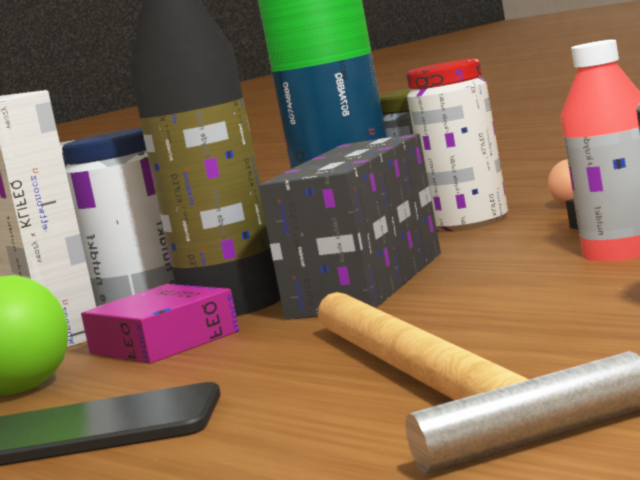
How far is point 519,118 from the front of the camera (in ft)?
6.185

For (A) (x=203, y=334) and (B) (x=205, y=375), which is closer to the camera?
(B) (x=205, y=375)

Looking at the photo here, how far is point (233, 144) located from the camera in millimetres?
988

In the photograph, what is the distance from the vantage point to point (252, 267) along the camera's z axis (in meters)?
1.000

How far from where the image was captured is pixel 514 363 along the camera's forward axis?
751 mm

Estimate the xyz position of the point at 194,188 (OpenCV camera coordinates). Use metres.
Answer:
(-0.088, -0.036, 0.983)

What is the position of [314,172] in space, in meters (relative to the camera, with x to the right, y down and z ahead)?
(-0.004, -0.046, 0.948)

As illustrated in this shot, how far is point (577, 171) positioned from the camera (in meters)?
0.948

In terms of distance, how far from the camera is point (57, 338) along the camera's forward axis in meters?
0.881

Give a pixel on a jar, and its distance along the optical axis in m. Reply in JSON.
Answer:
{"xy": [117, 214], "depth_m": 1.044}

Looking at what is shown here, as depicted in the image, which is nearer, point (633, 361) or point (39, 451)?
point (633, 361)

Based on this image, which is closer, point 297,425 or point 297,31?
point 297,425

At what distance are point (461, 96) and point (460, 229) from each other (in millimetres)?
111

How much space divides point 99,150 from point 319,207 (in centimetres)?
20.2

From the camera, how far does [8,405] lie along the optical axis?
87.1 centimetres

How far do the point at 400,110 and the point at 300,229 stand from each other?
1.031ft

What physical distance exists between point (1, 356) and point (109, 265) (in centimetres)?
20.4

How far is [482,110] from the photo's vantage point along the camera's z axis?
3.760 ft
